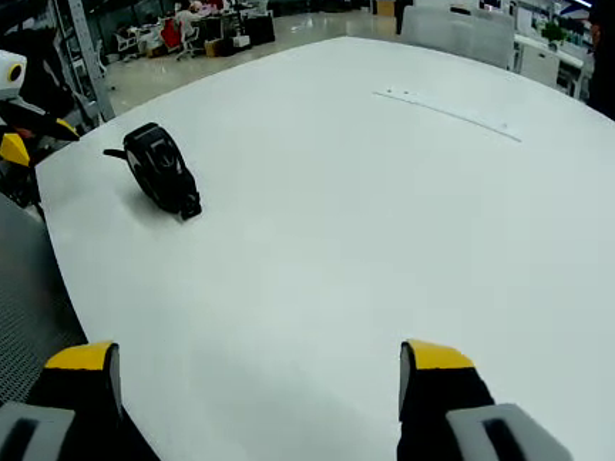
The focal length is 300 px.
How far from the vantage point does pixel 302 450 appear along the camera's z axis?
14.7 centimetres

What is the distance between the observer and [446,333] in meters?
0.198

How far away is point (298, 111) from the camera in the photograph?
1.539ft

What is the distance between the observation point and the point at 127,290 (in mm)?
226

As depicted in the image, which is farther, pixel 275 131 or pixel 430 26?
pixel 430 26

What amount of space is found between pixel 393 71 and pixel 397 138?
0.351m

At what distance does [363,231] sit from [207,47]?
4825 mm

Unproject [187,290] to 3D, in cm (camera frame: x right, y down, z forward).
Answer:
(-9.7, 5.1, 23.0)

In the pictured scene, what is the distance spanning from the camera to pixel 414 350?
10.0 cm

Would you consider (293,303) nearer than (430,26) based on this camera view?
Yes

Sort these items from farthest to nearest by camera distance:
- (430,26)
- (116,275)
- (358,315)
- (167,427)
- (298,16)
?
(298,16), (430,26), (116,275), (358,315), (167,427)

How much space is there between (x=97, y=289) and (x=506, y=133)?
60.8cm

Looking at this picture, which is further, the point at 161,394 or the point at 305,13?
the point at 305,13

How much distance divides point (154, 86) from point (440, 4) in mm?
5620

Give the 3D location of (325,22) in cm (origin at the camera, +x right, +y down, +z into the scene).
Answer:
(47.6, -385.9, 465.8)

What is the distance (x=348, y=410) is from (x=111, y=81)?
5.328 meters

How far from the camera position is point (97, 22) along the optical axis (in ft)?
12.345

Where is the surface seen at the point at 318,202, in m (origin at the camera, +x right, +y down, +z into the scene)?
(0.011, -0.028, 0.304)

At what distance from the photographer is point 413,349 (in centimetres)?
10.1

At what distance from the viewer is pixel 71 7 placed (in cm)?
54.5

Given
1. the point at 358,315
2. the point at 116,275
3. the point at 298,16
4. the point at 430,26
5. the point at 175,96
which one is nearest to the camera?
the point at 358,315

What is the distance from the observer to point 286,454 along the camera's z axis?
0.145 m

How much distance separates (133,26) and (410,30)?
19.374 ft
